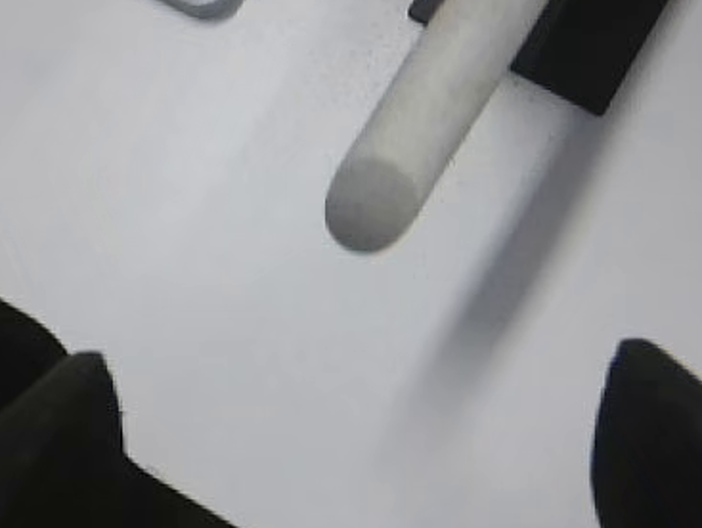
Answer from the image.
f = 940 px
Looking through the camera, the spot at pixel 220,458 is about 0.323 m away.
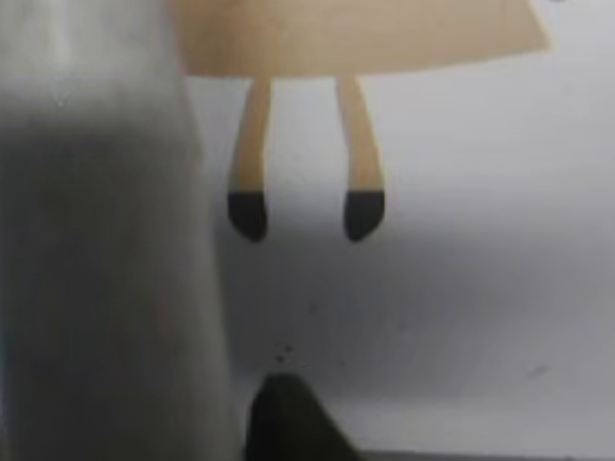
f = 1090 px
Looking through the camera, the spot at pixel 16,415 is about 0.078 m away.
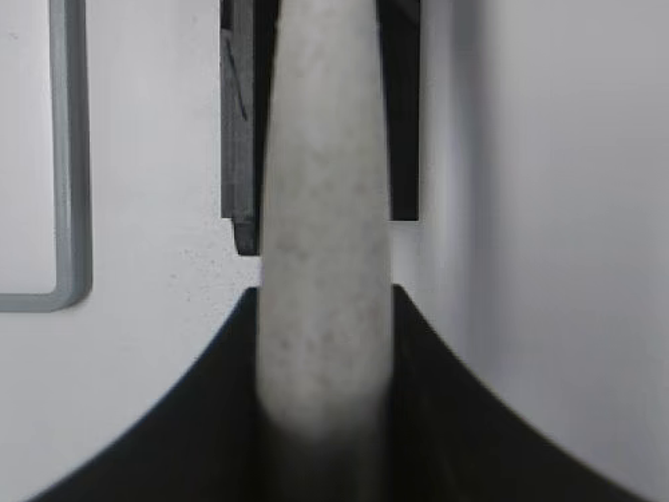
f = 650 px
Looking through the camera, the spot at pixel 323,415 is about 0.084 m away.
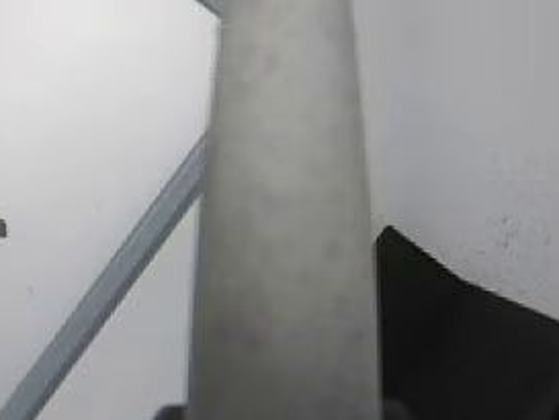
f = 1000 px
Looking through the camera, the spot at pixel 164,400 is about 0.330 m away.
